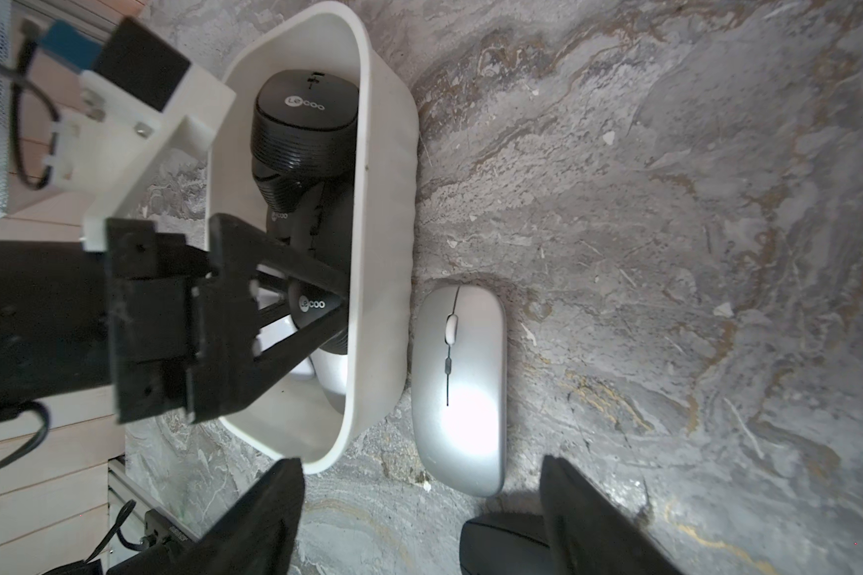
hand-frame displacement to the black mouse located at (503, 548)	Right 4 cm; down 9 cm; forward 3 cm
tool tip to the silver mouse located at (459, 390)	8 cm
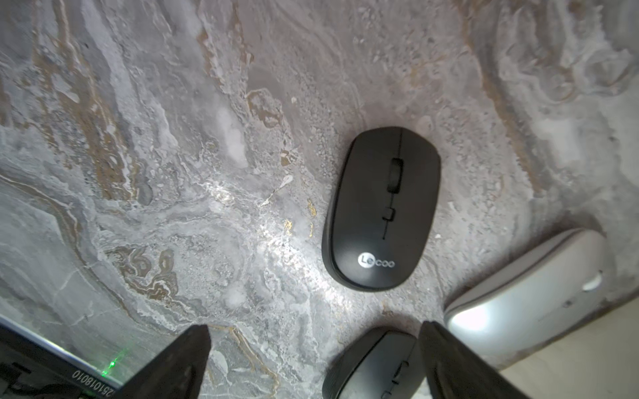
hand-frame displacement to the black mouse located at (373, 366)	Right 4 cm; down 9 cm; forward 3 cm
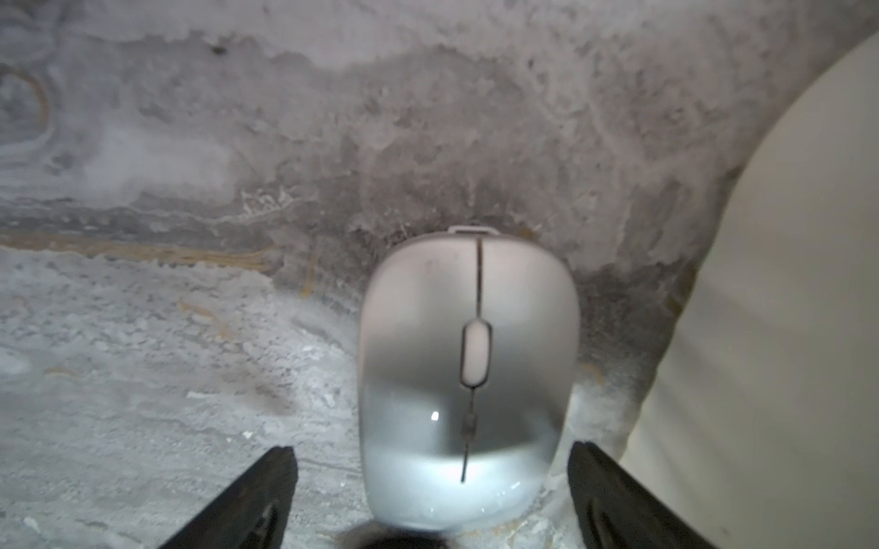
hand-frame displacement to the silver mouse located at (469, 361)	Right 1 cm; up 4 cm; back 1 cm
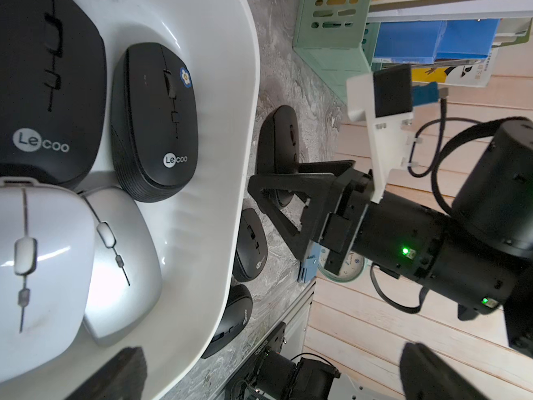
hand-frame displacement to the white mouse located at (4, 271)	Left 10 cm; up 2 cm; forward 2 cm
